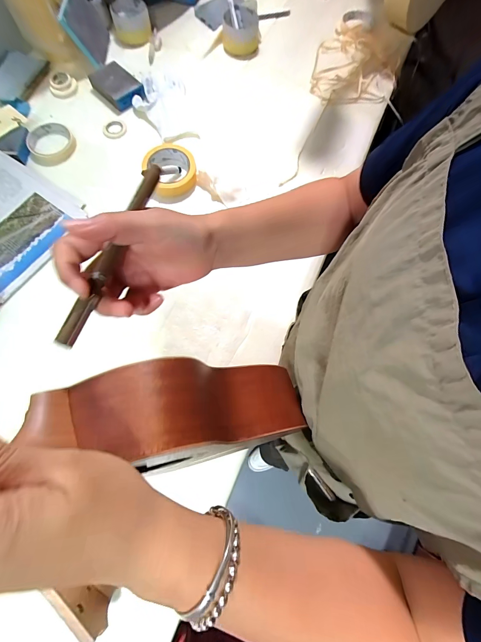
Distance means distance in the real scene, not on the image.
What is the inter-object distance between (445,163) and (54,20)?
80.9cm

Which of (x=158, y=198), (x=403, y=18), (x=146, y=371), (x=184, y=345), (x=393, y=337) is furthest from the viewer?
(x=403, y=18)

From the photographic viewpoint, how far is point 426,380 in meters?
0.147

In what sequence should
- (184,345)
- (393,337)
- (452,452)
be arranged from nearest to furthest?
(452,452)
(393,337)
(184,345)

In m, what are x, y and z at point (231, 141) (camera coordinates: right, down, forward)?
(-0.019, -0.387, 0.626)

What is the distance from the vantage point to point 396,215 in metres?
0.181

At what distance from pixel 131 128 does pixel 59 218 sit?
0.244m

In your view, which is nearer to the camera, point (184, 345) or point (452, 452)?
point (452, 452)

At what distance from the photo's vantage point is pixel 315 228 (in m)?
0.300

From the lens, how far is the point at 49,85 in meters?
0.615

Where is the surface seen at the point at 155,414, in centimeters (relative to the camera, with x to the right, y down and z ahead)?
(-5.3, 5.8, 17.9)

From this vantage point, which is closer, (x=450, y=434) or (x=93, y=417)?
(x=450, y=434)

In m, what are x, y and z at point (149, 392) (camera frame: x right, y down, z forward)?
(-0.058, 0.045, 0.185)

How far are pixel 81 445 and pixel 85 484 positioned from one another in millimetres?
44

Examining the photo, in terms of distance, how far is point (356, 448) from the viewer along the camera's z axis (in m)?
0.215

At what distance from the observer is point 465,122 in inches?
6.42

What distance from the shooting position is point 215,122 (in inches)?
24.00

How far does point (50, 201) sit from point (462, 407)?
672 millimetres

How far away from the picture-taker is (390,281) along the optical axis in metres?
0.171

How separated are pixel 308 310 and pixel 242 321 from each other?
0.564 ft

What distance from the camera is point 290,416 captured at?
0.985 feet

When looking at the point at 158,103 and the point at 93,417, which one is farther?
the point at 158,103

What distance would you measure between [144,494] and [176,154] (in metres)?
0.591
